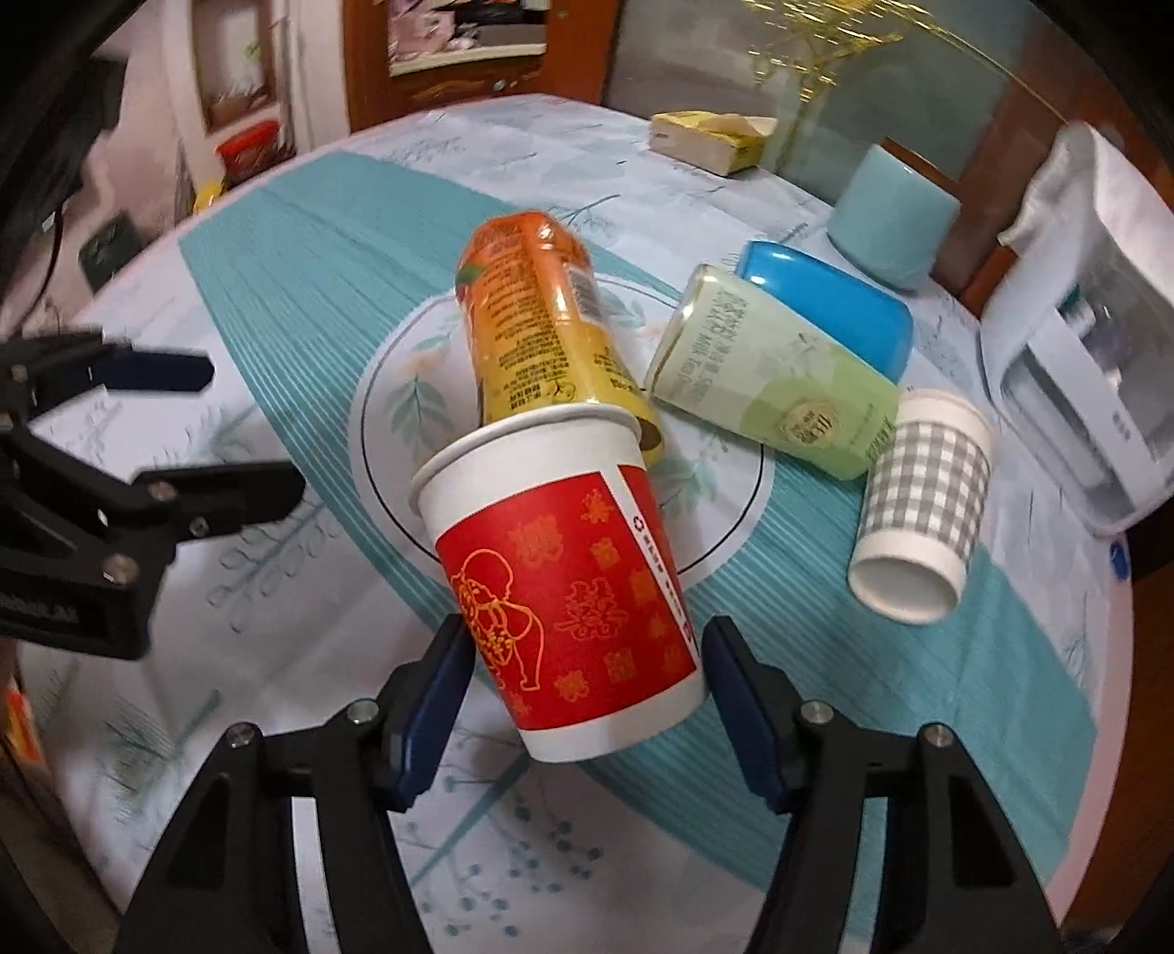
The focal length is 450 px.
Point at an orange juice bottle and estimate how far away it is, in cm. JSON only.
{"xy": [539, 330], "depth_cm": 14.0}
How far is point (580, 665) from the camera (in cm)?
8.8
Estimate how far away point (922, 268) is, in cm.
29.3
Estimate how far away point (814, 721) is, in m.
0.067
